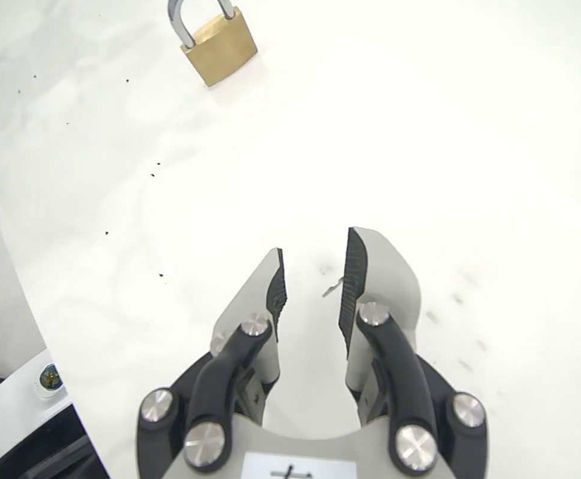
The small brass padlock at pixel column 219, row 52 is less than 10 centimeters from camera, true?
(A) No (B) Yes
A
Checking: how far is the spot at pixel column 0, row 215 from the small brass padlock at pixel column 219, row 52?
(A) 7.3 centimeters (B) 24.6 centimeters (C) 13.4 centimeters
B
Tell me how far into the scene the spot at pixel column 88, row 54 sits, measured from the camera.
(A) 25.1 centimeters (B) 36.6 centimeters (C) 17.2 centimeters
A
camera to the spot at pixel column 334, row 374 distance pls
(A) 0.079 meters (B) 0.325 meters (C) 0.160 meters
C
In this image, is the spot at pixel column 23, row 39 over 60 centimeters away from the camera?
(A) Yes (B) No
B
